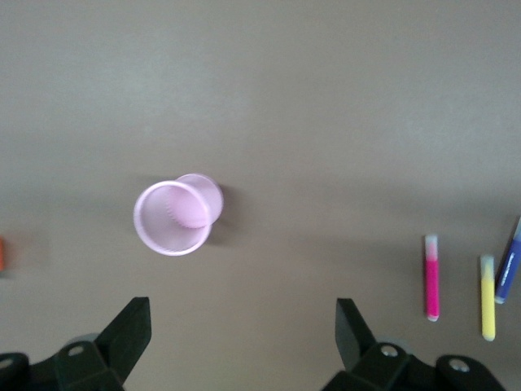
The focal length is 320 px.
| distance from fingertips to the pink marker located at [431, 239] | 15.1 inches |
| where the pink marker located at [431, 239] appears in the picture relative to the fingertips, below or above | above |
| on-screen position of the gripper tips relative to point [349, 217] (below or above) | below |
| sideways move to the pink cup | left 4.6 inches |
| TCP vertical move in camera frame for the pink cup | up |
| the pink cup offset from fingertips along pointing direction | 11.9 inches |
